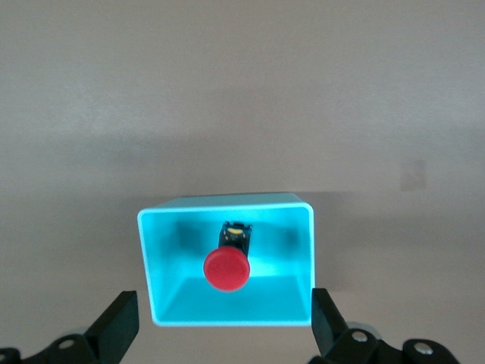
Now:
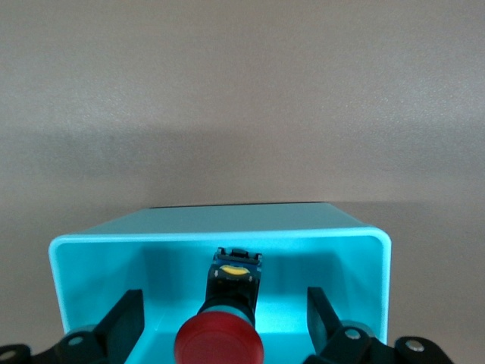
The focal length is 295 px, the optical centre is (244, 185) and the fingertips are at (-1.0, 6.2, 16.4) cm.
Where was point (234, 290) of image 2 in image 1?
[234, 242]
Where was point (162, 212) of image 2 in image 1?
[191, 198]
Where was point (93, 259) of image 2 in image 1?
[156, 226]
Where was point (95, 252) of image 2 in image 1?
[157, 222]
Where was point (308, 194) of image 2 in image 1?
[278, 187]
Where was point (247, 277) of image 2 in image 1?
[242, 235]
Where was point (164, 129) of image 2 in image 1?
[187, 136]
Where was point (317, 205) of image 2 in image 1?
[283, 193]
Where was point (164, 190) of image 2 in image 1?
[190, 184]
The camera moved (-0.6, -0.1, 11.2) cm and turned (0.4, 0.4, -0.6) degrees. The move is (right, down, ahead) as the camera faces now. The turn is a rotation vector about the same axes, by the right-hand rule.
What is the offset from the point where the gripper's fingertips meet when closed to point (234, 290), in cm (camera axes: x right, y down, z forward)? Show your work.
In image 1: (234, 242)
Lens distortion: small
Without the rotation = (234, 242) rotated by (-0.4, -0.4, 0.6) degrees = (231, 244)
Disparity in y = 244 − 290 = -46 px
Pixels from centre = 244 − 185 = 59 px
Depth = (focal length × move down − pixels from centre × move ahead) / disparity = (295 × (-0.1) − 59 × 11.2) / (-46) = (-29.5 − 660.8) / (-46) = -690.3 / (-46) = 15.0 cm
Right of the camera = (x − centre x) × depth / focal length = (234 − 244) × 15.0 / 295 = -0.5 cm
Down from the camera = (y − centre y) × depth / focal length = (290 − 185) × 15.0 / 295 = 5.3 cm
Offset = (right, down, depth) − fingertips = (-0.5, 5.3, 15.0) − (-1.0, 6.2, 16.4) = (0.5, -0.9, -1.4) cm
Between the fingers? yes
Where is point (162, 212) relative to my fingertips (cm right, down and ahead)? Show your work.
In image 1: (191, 198)
Lens distortion: small
Without the rotation = (191, 198) rotated by (-0.4, -0.4, 0.6) degrees = (189, 200)
Disparity in x = 189 − 162 = 27 px
Pixels from centre = 189 − 244 = -55 px
Depth = (focal length × move right − pixels from centre × move ahead) / disparity = (295 × (-0.6) − (-55) × 11.2) / 27 = (-177 − (-616)) / 27 = 439 / 27 = 16.3 cm
Right of the camera = (x − centre x) × depth / focal length = (162 − 244) × 16.3 / 295 = -4.5 cm
Down from the camera = (y − centre y) × depth / focal length = (212 − 185) × 16.3 / 295 = 1.5 cm
Offset = (right, down, depth) − fingertips = (-4.5, 1.5, 16.3) − (-1.0, 6.2, 16.4) = (-3.5, -4.7, -0.1) cm
Between the fingers? no
